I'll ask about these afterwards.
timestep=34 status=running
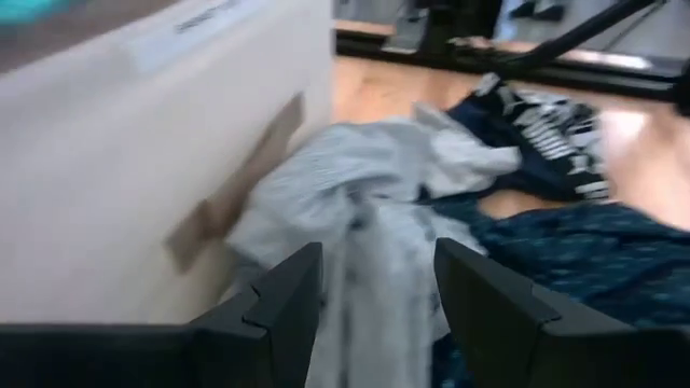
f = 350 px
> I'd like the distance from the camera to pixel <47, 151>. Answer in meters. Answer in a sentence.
Pixel <47, 151> has a depth from the camera of 0.101 m.
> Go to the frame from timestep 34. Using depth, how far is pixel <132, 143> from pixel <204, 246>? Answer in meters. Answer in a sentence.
The distance of pixel <132, 143> from pixel <204, 246> is about 0.077 m.
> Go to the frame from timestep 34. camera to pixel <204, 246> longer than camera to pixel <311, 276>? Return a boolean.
True
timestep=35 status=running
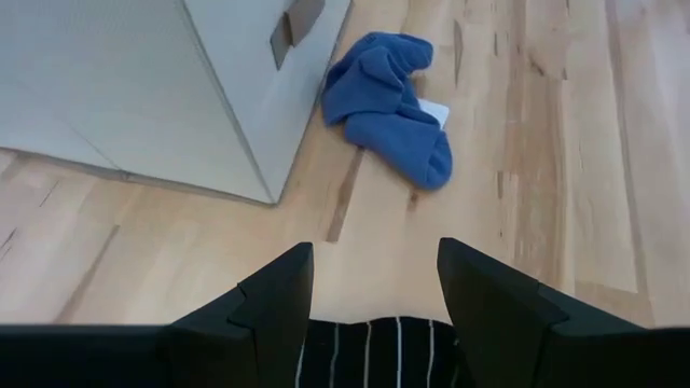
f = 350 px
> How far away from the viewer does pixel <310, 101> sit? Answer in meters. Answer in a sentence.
The distance from the camera to pixel <310, 101> is 0.336 m.
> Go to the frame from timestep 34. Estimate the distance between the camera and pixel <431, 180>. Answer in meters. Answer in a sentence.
Measured from the camera, pixel <431, 180> is 0.324 m away.
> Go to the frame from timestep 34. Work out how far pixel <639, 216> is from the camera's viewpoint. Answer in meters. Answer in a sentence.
Pixel <639, 216> is at a depth of 0.269 m.
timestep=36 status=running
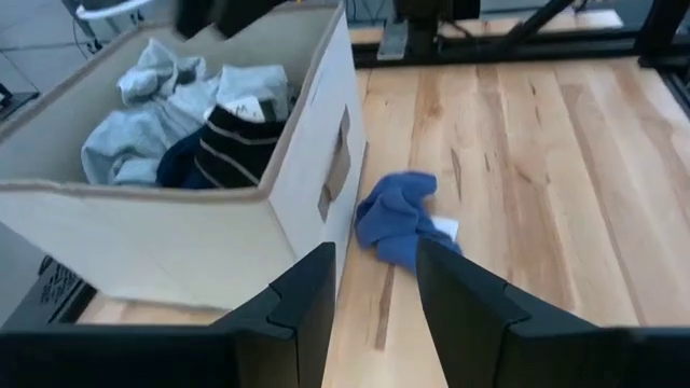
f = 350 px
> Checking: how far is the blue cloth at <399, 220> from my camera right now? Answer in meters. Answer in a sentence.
The estimated depth of the blue cloth at <399, 220> from the camera is 0.405 m.
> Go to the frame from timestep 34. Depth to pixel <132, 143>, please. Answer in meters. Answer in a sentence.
The z-distance from the camera to pixel <132, 143> is 0.128 m.
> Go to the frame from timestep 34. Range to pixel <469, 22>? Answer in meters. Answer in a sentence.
From where the picture was taken, pixel <469, 22> is about 0.552 m away.
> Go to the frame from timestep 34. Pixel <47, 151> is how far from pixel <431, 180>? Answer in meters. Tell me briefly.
Straight-line distance, pixel <431, 180> to pixel <47, 151>: 0.278 m.
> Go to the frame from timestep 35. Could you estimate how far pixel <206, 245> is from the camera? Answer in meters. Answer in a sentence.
The depth of pixel <206, 245> is 0.287 m.
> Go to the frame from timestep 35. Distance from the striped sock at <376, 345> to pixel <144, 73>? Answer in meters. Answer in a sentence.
Between pixel <144, 73> and the striped sock at <376, 345>, the distance is 0.208 m.
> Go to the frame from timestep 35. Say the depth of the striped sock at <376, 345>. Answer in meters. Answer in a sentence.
The striped sock at <376, 345> has a depth from the camera of 0.231 m.
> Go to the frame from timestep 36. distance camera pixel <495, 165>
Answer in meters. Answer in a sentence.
Measured from the camera, pixel <495, 165> is 0.490 m away.
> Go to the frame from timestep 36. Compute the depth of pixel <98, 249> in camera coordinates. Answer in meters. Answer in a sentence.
Pixel <98, 249> is at a depth of 0.324 m.
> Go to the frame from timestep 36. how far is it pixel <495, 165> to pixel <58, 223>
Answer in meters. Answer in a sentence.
The actual distance between pixel <495, 165> and pixel <58, 223> is close to 0.501 m.
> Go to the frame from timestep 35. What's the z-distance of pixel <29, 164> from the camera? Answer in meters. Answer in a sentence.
From where the picture was taken, pixel <29, 164> is about 0.329 m away.
